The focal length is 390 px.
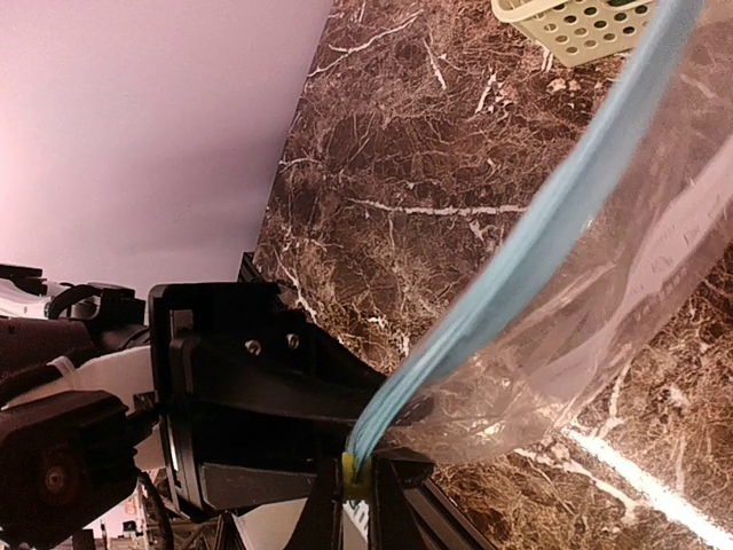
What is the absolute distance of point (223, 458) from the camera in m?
0.122

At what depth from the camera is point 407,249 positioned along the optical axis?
36.5 centimetres

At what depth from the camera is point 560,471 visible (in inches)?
8.29

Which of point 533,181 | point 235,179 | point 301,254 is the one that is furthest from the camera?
point 235,179

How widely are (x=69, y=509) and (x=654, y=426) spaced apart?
266 millimetres

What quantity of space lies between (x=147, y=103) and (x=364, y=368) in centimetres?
62.1

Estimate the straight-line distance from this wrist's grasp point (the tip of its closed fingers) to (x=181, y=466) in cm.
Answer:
8.0

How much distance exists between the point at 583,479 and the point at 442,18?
0.432m

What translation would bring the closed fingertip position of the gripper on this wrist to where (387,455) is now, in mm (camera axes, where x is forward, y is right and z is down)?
(10, 9, -1)

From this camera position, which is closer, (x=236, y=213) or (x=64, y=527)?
(x=64, y=527)

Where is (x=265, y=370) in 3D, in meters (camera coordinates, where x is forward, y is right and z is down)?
(0.120, -0.029, 0.030)

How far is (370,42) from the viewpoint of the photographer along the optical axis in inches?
18.13

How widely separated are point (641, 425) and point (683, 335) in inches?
2.25

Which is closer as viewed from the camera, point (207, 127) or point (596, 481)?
point (596, 481)

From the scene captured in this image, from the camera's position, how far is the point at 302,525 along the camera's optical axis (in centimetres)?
6.3

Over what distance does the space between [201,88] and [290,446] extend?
2.090 ft

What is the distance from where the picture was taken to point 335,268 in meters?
0.465

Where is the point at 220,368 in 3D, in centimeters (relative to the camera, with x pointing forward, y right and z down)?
(12.1, -4.4, 3.0)

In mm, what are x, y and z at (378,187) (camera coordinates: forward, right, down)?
(413, 24, -95)

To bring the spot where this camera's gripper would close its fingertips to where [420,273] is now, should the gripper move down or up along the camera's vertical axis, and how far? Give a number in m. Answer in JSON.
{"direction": "up", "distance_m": 0.054}

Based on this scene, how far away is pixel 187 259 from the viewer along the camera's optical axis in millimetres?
692

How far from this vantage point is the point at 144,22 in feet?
1.604

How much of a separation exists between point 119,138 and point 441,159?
52.9 cm

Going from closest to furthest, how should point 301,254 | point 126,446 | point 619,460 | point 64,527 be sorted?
point 64,527
point 126,446
point 619,460
point 301,254

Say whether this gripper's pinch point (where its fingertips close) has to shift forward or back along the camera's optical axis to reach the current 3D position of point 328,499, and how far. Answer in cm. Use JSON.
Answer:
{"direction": "back", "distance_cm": 2.1}

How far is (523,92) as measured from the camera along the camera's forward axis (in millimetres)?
267

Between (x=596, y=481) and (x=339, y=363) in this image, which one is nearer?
(x=339, y=363)
